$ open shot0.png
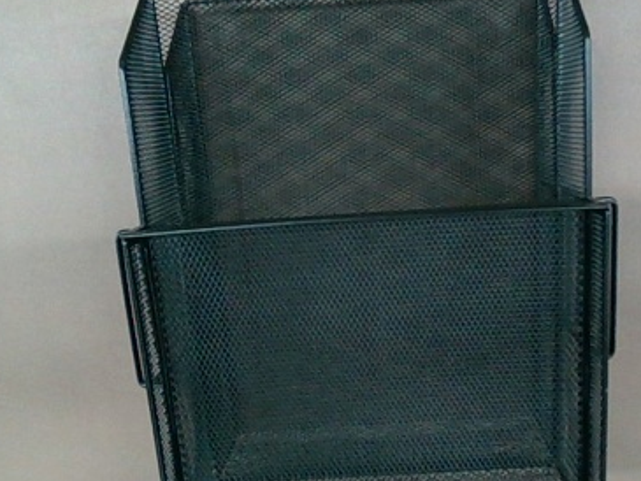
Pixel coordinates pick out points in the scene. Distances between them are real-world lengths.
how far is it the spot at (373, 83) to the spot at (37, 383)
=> 13.5 inches
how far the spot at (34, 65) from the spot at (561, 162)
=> 14.3 inches
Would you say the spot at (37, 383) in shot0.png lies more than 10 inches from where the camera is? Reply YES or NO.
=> YES
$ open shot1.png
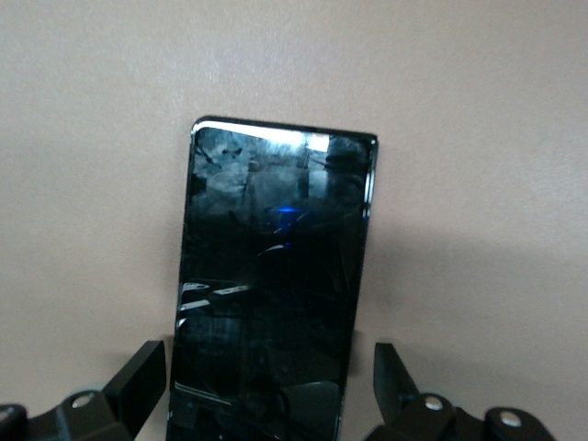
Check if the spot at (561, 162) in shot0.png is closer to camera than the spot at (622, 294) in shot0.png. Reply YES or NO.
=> YES
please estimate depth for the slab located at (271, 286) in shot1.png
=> 5.6 inches
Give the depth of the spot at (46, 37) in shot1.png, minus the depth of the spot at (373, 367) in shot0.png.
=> -14.4 inches
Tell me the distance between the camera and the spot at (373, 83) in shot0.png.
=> 18.7 inches
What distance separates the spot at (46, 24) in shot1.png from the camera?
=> 5.5 inches
